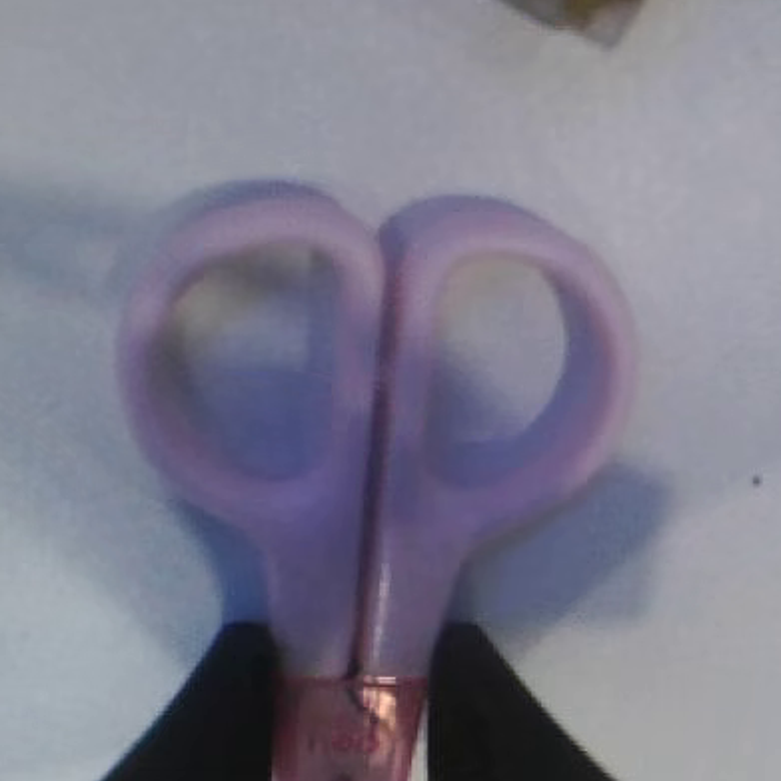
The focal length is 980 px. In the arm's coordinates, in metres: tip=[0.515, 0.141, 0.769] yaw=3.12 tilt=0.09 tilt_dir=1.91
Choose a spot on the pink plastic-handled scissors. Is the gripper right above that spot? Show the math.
Pink plastic-handled scissors: pixel (364, 538)
Spot straight below the gripper: (354, 724)
Error right in the image ≈ 0.001 m
Error up in the image ≈ 0.024 m
Image right, in the arm's axes = (cos(yaw), sin(yaw)) = (cos(3.12), sin(3.12)) = (-1.000, 0.022)
Image up, in the arm's axes = (-sin(yaw), cos(yaw)) = (-0.022, -1.000)
Move = error right · image right + error up · image up = 0.001 · (-1.000, 0.022) + 0.024 · (-0.022, -1.000) = (-0.002, -0.024) m
New position = tip + move = (0.515, 0.141) + (-0.002, -0.024) = (0.513, 0.117) m
Length of the move = √((-0.002)² + (-0.024)²) = 0.024 m
Lined up (within 0.02 m)? 0.024 ≥ 0.02, so no
